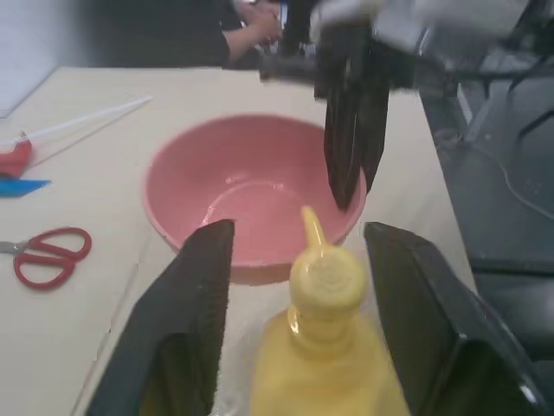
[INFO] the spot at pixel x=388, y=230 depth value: 90mm
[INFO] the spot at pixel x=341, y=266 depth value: 117mm
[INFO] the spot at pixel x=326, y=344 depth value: 128mm
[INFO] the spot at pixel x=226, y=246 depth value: 83mm
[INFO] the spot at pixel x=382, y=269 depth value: 87mm
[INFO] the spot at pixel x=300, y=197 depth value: 243mm
